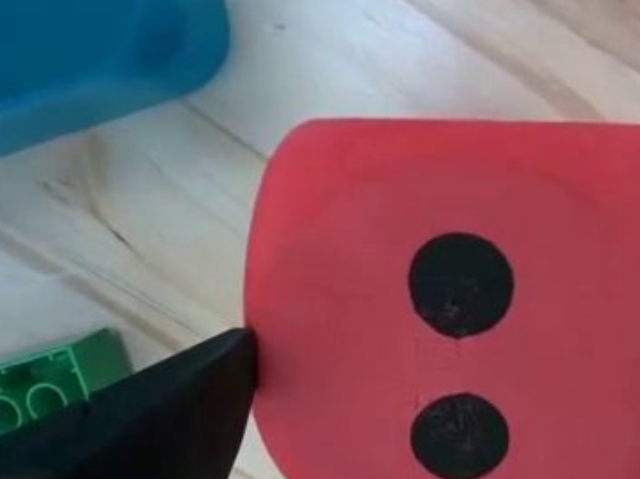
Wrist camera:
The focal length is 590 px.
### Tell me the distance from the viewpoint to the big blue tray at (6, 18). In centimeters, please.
Estimated at 20.4 centimeters.

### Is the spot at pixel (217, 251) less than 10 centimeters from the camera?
no

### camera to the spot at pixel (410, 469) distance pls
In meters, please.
It's roughly 0.104 meters from the lens.

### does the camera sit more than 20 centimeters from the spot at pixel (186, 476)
no

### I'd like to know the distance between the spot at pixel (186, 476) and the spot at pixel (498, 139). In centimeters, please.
7.1 centimeters

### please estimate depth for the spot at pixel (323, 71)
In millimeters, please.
Its depth is about 180 millimeters.

